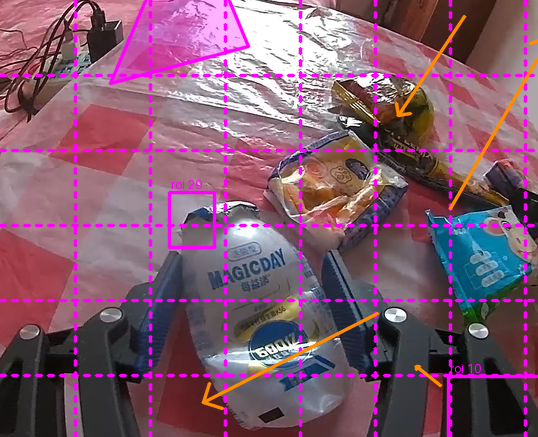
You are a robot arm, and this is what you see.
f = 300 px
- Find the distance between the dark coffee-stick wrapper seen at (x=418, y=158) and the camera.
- about 18.7 cm
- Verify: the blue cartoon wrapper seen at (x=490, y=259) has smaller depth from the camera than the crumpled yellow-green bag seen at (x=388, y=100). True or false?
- true
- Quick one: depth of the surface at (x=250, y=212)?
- about 12.3 cm
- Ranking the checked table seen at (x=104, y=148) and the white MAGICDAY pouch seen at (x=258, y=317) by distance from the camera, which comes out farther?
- the checked table
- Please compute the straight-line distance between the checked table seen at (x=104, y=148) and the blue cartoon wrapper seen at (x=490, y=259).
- about 23.4 cm
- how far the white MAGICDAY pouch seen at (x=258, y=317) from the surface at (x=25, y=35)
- about 78.1 cm
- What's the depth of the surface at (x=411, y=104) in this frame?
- about 19.2 cm
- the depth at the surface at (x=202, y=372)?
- about 10.6 cm
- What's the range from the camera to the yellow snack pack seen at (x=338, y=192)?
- about 15.7 cm
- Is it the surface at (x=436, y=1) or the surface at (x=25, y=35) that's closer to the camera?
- the surface at (x=25, y=35)
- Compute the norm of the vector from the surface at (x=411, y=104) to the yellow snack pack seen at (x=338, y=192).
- about 10.4 cm
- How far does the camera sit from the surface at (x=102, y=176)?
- about 14.5 cm
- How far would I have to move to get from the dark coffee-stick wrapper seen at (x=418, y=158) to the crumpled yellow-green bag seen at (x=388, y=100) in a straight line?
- about 4.5 cm
